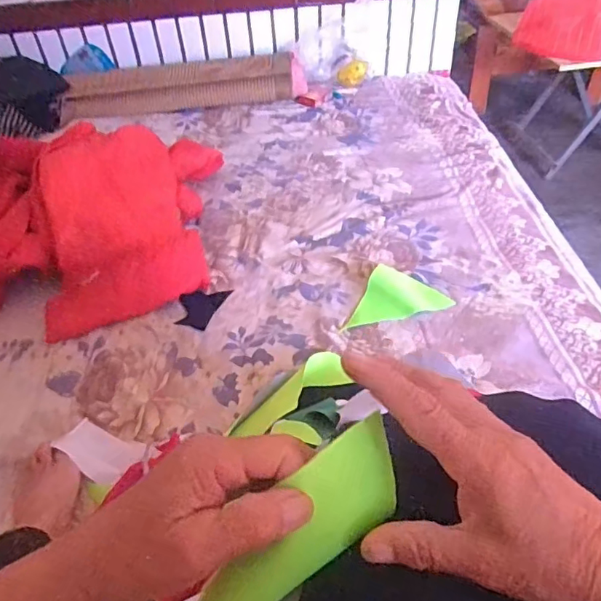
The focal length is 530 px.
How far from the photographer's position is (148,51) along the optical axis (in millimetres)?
1426

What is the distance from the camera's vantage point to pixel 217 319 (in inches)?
33.83

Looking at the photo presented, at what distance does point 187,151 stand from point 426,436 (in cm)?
98.5

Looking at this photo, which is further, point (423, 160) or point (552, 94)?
point (552, 94)

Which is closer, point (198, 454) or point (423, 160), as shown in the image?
point (198, 454)

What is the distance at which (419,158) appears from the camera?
1.224 metres

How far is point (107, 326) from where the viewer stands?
33.37 inches

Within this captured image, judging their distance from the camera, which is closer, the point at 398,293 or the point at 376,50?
the point at 398,293

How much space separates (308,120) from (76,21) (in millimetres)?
647

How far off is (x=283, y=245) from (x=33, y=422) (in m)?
0.514

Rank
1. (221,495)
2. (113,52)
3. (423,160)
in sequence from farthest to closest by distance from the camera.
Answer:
(113,52), (423,160), (221,495)

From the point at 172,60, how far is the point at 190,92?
0.107 meters

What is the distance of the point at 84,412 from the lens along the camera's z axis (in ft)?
2.393

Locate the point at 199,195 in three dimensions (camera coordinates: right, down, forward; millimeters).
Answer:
(-209, -219, 1099)

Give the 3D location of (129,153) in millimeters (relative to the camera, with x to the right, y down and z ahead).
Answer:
(-329, -282, 1018)

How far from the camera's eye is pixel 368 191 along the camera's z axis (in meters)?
1.134

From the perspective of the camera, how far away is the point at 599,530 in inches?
8.99

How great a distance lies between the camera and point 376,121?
1361mm

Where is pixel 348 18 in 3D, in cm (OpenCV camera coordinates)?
(13.2, -77.1, 144.6)

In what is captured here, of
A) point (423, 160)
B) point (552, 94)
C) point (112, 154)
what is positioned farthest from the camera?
point (552, 94)

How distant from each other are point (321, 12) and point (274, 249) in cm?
81.6

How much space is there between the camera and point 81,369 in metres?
0.778

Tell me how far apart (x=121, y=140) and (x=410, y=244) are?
0.604m
